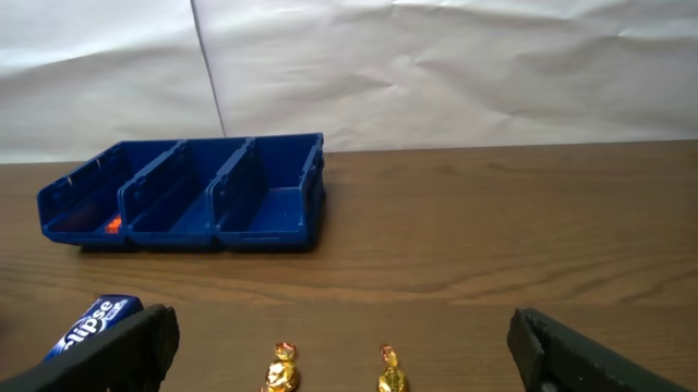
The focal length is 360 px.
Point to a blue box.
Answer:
[93,326]

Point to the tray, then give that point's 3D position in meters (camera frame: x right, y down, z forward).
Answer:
(191, 196), at (-0.207, -0.004, 0.473)

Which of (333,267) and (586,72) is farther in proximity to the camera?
(586,72)

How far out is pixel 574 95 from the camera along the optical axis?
0.530 metres

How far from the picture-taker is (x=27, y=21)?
0.539 meters

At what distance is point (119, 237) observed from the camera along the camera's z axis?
376 millimetres

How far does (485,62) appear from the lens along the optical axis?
0.514 metres

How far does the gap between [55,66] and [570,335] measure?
760mm

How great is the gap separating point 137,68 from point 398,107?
41.5 cm

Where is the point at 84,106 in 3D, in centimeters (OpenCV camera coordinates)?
(-44.9, -16.0, 60.6)

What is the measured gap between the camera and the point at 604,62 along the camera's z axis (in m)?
0.504

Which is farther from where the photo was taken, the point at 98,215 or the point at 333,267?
the point at 98,215

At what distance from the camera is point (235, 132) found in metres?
0.601

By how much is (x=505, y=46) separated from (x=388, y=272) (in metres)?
0.375

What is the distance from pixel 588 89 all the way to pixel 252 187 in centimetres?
50.3

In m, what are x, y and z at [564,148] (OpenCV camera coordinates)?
(0.341, -0.080, 0.557)

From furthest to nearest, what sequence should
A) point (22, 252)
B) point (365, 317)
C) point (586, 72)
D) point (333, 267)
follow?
1. point (586, 72)
2. point (22, 252)
3. point (333, 267)
4. point (365, 317)

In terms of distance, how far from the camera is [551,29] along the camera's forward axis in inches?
19.18

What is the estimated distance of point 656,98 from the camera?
0.525 m
